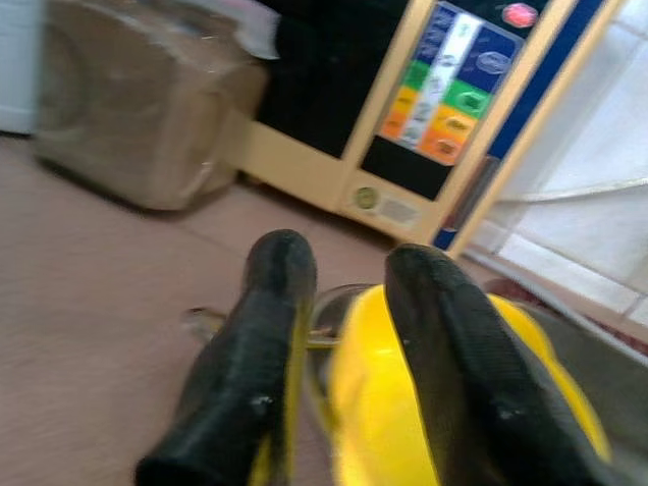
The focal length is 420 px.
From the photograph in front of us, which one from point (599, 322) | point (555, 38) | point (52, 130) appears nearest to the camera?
point (52, 130)

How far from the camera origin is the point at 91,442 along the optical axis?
0.466 ft

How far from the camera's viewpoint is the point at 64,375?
0.518 feet

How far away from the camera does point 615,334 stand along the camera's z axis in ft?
1.510

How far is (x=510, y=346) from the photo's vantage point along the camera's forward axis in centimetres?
6.2

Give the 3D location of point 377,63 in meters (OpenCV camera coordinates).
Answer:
(0.039, -0.132, 0.299)

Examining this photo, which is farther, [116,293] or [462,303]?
[116,293]

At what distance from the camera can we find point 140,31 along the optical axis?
0.710 ft

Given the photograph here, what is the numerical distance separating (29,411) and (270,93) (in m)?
0.256

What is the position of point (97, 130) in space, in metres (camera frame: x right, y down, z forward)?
(-0.135, -0.067, 0.244)

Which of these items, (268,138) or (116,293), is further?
(268,138)

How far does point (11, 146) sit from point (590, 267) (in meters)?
0.604

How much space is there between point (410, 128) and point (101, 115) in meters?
0.211

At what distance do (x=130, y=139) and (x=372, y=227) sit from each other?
0.652 ft

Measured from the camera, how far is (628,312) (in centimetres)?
52.5

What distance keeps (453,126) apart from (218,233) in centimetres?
19.4

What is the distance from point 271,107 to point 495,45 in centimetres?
17.0

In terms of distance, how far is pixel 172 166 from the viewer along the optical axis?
250 millimetres

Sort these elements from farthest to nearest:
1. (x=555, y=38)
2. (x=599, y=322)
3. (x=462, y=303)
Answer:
(x=599, y=322) → (x=555, y=38) → (x=462, y=303)

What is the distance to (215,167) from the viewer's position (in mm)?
285

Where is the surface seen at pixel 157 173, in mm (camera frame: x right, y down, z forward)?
(-101, -42, 249)

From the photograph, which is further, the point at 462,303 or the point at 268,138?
the point at 268,138

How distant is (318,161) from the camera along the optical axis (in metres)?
0.334
